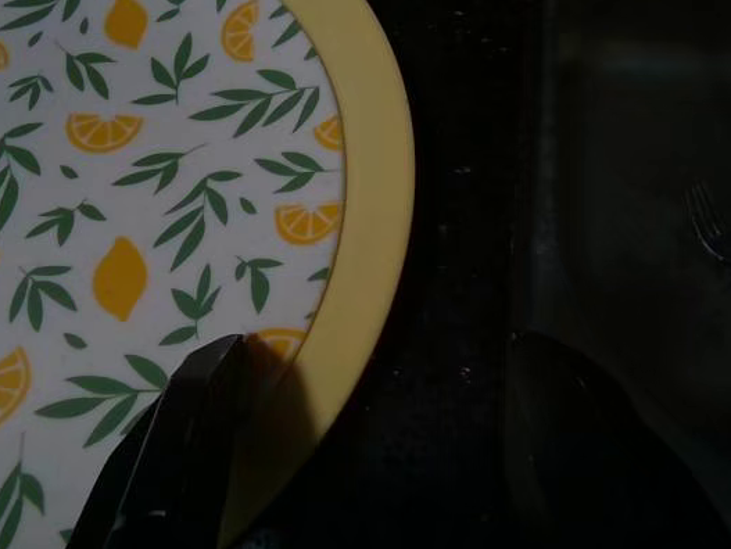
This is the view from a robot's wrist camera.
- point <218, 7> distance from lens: 0.141 metres
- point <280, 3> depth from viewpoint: 0.138 metres
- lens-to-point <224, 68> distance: 0.135 metres
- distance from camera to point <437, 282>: 0.124 metres
